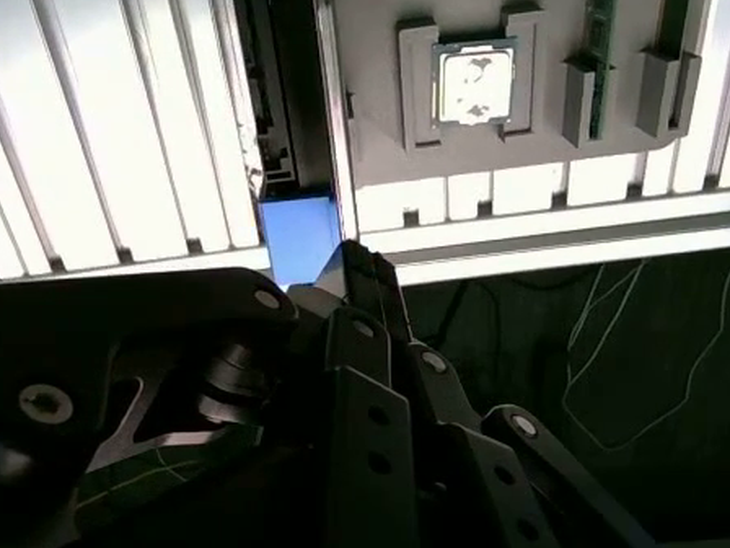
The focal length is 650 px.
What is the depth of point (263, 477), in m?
0.085
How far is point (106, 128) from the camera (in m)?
0.321
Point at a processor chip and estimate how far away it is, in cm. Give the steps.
Location: (476, 70)
Edges: (473, 125), (476, 45)
Size in pixels = √((476 − 473)² + (125 − 45)²) = 80 px
Real size ≈ 3.5 cm
Depth = focal length × real size ÷ size in pixels = 650 × 3.5 ÷ 80 = 28.4 cm
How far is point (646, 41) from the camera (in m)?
0.293
